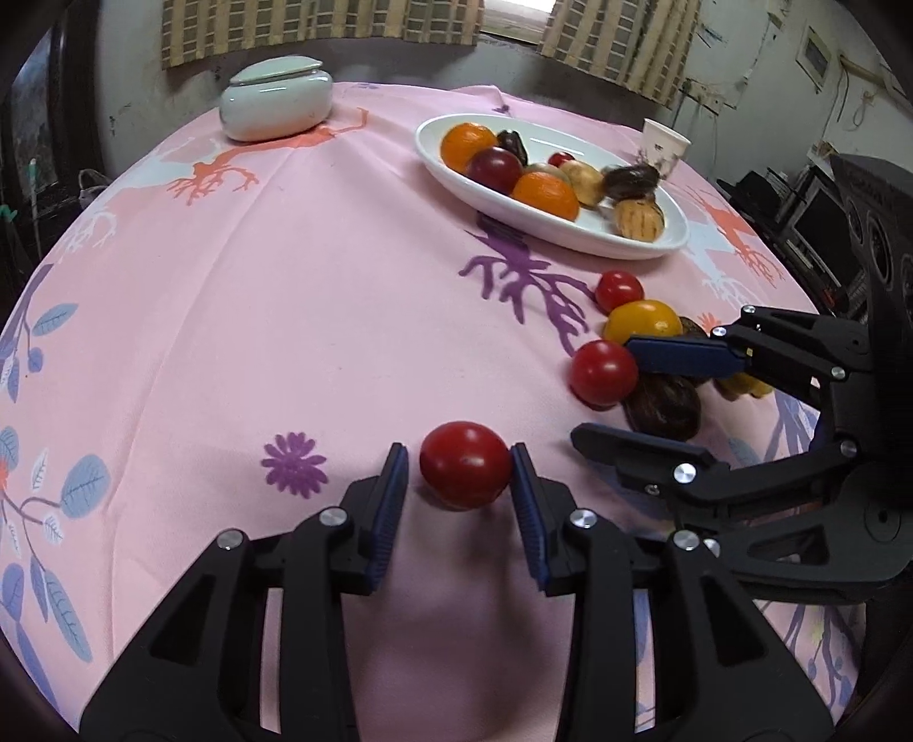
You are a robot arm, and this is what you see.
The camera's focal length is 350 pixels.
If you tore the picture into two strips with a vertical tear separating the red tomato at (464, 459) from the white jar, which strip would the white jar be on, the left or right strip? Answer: Left.
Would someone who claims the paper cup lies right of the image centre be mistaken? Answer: No.
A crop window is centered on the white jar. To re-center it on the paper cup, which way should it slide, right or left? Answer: Right.
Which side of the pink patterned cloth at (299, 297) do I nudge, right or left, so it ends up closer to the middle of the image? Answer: Left.
